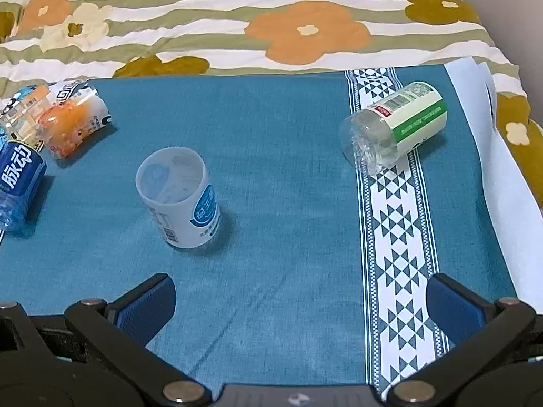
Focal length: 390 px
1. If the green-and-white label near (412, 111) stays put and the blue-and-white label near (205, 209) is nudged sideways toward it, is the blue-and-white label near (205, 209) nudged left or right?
right
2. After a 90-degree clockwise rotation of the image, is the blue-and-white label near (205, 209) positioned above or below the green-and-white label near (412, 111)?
above
